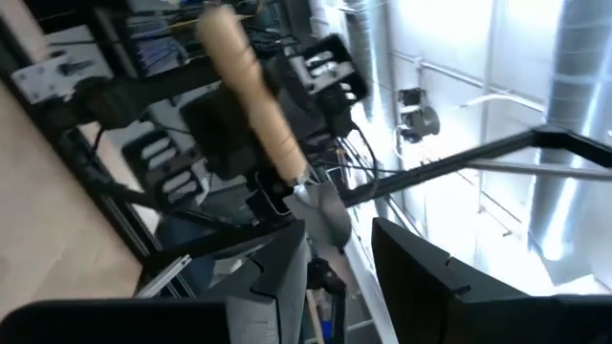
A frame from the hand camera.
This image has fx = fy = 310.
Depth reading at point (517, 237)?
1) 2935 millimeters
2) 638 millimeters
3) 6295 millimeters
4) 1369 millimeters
1
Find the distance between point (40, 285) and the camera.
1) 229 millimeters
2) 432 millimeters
2
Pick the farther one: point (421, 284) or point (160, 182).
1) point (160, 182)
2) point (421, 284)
1
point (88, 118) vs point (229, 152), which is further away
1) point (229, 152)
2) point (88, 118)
2
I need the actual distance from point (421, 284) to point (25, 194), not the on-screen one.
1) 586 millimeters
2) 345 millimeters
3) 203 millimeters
1
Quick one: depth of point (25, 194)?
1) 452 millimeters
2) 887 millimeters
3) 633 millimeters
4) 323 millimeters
1
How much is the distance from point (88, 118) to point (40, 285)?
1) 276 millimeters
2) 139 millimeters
1
